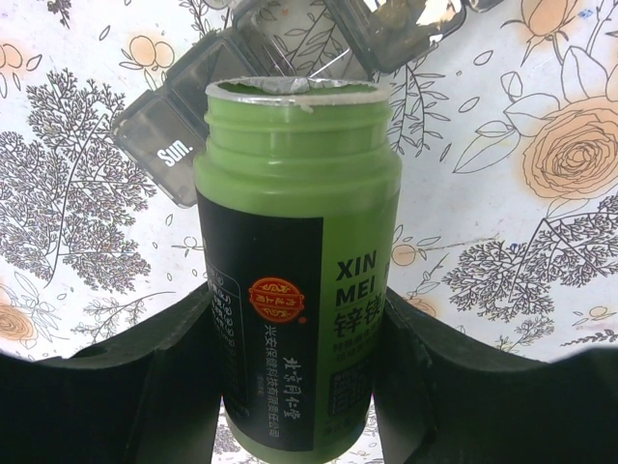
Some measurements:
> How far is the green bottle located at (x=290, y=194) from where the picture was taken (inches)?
It's 2.8 inches away.
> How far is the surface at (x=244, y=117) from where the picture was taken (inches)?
It's 2.8 inches away.
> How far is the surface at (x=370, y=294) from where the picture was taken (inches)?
It's 3.5 inches away.
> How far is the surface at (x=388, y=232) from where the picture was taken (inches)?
It's 3.5 inches away.
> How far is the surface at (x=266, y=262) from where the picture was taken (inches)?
It's 3.1 inches away.
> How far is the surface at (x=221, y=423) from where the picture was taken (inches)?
It's 11.6 inches away.
